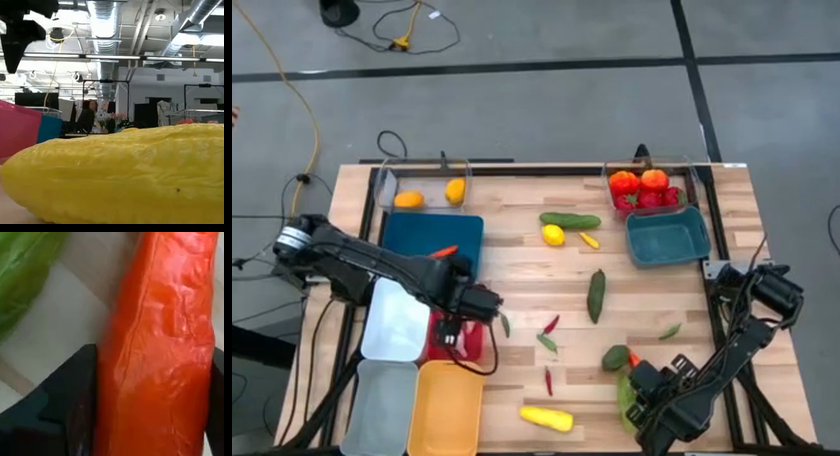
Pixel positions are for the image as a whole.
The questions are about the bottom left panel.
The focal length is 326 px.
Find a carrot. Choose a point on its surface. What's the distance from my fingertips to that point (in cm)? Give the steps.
Where the fingertips would meet: pixel (146, 359), depth ~ 10.9 cm
Carrot: pixel (166, 293), depth ~ 8.1 cm
Ahead = object depth - fingertip depth = 8.1 - 10.9 = -2.8 cm
Right of the fingertips ~ 0.2 cm
Down from the fingertips ~ -2.1 cm
Straight-line distance = sqrt(ahead**2 + right**2 + down**2) = sqrt((-2.8)**2 + 0.2**2 + (-2.1)**2) = 3.5 cm
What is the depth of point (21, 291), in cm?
7.8
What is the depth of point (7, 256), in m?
0.070
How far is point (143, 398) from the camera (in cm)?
7.9
